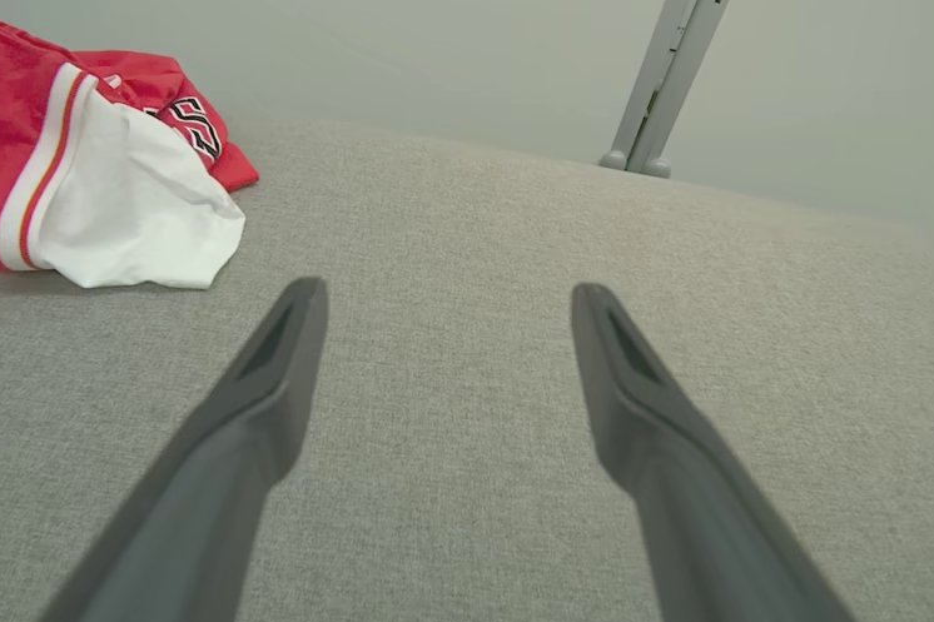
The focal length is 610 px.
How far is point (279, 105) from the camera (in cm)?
87.2
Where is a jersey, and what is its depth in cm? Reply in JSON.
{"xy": [5, 152], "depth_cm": 28.4}
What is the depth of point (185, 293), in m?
0.304
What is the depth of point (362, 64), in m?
0.841
